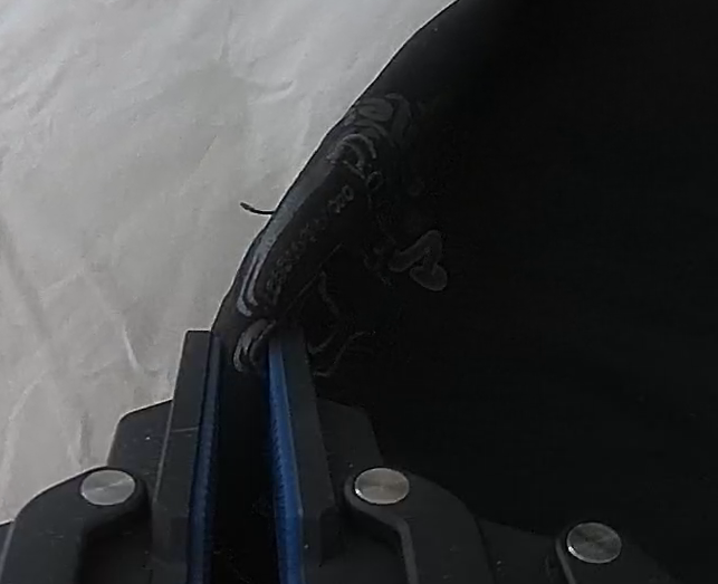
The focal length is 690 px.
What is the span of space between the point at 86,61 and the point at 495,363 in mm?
209

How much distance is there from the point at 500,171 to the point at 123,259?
13.0cm

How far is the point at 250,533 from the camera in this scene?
0.11 m

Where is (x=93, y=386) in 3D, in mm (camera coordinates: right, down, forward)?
(-81, 32, 203)

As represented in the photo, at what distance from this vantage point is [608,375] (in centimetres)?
18.4

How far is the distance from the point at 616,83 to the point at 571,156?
35mm

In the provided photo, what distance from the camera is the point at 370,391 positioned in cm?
19.6

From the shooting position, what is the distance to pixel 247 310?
12.5 centimetres

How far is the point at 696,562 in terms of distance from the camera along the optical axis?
16.3 centimetres

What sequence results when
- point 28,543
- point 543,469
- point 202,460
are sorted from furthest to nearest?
point 543,469 > point 202,460 > point 28,543

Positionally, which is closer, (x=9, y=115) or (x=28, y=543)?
(x=28, y=543)

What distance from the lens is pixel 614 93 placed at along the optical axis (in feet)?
0.72

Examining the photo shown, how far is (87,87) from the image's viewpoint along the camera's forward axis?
260mm

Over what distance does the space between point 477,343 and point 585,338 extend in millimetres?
31

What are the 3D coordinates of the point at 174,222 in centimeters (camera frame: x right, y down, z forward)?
(-6.2, -2.3, 22.8)

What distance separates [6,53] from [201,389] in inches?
9.97

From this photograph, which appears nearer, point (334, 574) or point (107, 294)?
point (334, 574)

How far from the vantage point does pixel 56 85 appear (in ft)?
0.86

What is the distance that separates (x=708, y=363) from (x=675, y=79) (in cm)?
10.0

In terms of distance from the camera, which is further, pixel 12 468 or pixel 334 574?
pixel 12 468

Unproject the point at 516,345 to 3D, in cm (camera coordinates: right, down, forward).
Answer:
(4.4, 1.6, 19.1)

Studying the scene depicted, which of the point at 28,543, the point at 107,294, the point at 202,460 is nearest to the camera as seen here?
the point at 28,543

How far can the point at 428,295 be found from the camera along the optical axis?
206 mm
